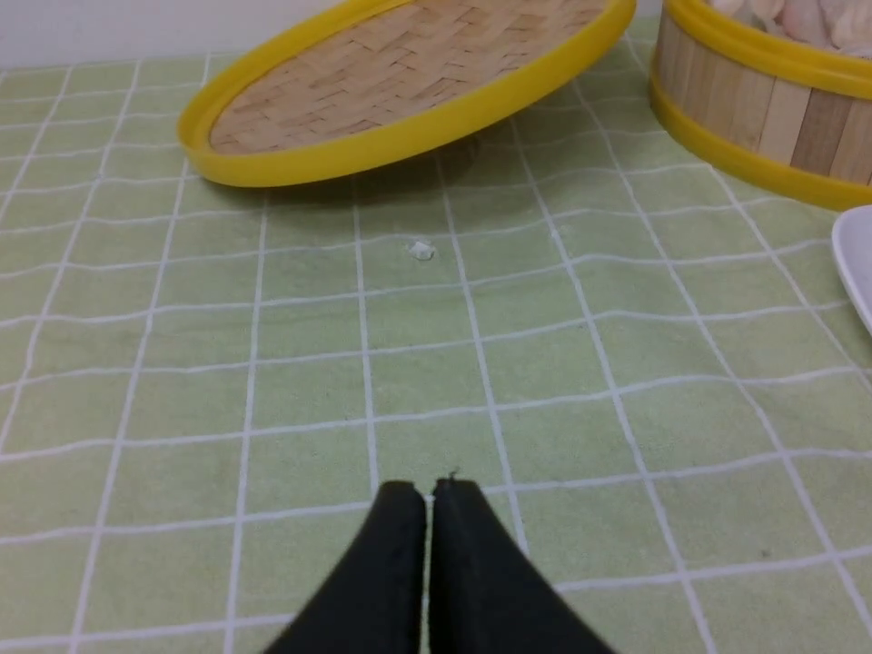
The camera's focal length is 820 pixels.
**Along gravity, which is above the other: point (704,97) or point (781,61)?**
point (781,61)

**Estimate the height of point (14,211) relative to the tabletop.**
0.0 cm

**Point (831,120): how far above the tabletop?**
4.3 cm

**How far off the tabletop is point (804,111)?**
4.5 cm

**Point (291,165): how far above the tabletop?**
4.7 cm

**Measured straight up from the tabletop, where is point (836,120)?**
4.4 cm

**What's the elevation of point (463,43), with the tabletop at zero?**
3.0 cm

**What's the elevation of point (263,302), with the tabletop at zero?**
0.0 cm

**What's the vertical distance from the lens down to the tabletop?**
23.5 cm

